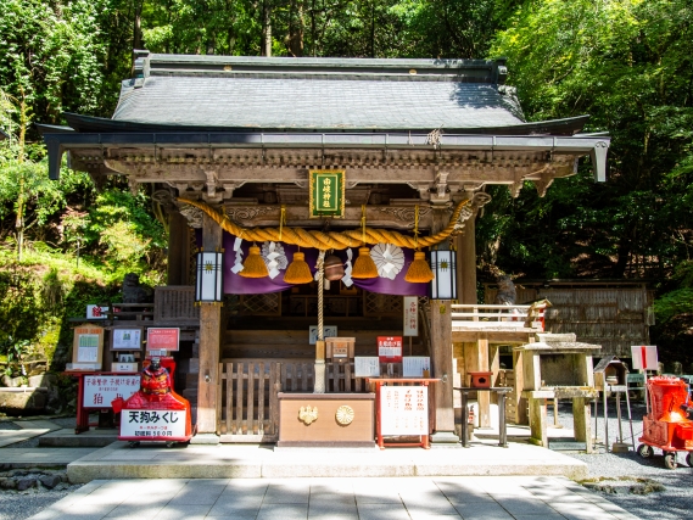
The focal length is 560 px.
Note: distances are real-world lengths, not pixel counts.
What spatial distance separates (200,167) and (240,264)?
161cm

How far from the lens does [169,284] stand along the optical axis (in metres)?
12.5

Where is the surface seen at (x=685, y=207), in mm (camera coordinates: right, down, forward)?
(9471, -1467, 15953)

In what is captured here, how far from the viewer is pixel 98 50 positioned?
799 inches

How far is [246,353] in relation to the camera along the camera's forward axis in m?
10.7

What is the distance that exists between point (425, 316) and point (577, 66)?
404 inches

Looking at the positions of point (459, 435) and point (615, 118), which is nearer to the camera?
point (459, 435)

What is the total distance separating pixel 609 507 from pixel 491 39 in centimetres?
1813

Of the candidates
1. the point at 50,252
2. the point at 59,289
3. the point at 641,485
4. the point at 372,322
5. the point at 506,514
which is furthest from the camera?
the point at 50,252

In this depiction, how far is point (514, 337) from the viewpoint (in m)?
10.9

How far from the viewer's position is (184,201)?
8384mm

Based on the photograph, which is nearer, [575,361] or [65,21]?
[575,361]

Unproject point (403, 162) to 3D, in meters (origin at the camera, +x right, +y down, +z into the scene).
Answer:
(0.83, -1.41, 8.13)

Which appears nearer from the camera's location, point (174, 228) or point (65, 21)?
point (174, 228)

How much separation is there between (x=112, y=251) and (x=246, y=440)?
11.8 metres

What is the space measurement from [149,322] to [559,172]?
8.29 m

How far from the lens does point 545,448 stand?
27.2 feet

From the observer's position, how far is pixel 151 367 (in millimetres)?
7797

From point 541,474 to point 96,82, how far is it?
60.9 ft

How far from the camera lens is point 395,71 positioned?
1188 centimetres

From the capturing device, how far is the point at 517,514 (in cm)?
551

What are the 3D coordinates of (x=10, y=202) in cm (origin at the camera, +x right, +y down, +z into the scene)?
(-1127, -192, 1842)

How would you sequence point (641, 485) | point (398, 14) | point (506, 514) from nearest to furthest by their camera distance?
point (506, 514) → point (641, 485) → point (398, 14)
